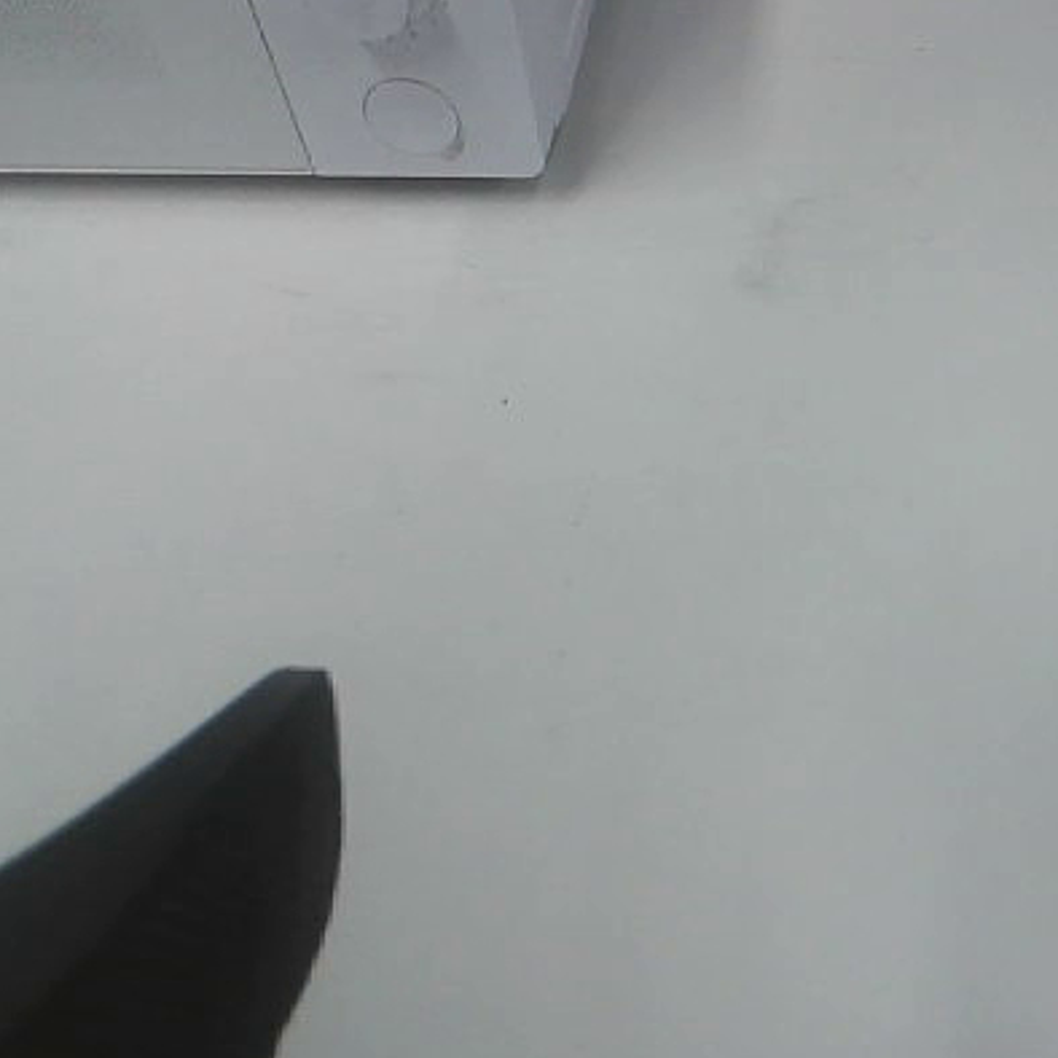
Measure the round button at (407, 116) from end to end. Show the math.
Real span: about 3.5 cm
Endpoints: (366, 116), (457, 116)
Span in pixels = 457 - 366 = 91 px
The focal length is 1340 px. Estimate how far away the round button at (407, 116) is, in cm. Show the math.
Distance from the camera = focal length * real span / span in pixels = 1340 * 3.5 / 91 = 51.5 cm
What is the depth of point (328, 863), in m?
0.116
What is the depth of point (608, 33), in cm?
61.6
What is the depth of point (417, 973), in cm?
34.4
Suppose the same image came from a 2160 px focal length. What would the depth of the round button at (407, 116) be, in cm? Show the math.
Distance from the camera = focal length * real span / span in pixels = 2160 * 3.5 / 91 = 83.1 cm
